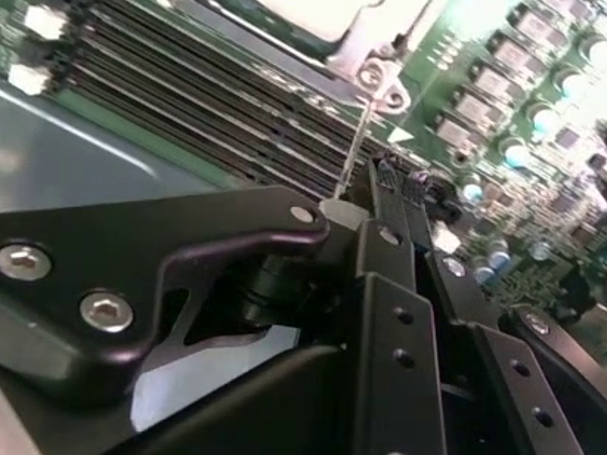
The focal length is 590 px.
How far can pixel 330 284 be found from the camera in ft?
0.38

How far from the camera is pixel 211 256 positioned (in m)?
0.10

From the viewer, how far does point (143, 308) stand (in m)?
0.08

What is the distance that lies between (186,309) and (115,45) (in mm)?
126

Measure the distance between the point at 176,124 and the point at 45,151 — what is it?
0.141 feet

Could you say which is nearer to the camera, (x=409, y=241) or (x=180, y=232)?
(x=180, y=232)

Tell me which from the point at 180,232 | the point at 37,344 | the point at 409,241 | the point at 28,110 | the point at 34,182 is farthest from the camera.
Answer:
the point at 28,110

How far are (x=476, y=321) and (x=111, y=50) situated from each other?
14.8 centimetres

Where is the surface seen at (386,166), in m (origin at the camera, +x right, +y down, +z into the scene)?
(0.023, -0.017, 0.161)

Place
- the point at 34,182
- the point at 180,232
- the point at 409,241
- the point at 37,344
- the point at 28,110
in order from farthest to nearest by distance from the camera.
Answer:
the point at 28,110
the point at 34,182
the point at 409,241
the point at 180,232
the point at 37,344

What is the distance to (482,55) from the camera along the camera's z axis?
18.5cm

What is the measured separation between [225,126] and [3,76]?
0.08 metres

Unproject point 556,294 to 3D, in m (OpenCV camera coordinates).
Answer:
(0.104, 0.028, 0.234)

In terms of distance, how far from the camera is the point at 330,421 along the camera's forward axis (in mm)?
78

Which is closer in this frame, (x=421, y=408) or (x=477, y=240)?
(x=421, y=408)

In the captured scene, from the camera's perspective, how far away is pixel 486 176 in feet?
0.69

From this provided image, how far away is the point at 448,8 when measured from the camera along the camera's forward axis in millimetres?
178

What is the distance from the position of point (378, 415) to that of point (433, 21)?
0.14 metres

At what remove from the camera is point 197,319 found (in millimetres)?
107

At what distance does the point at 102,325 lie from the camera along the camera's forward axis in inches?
2.84

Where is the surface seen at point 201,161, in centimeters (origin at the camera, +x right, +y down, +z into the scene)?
(-3.7, -2.4, 21.5)

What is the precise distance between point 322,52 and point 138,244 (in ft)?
0.39

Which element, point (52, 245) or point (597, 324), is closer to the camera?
point (52, 245)
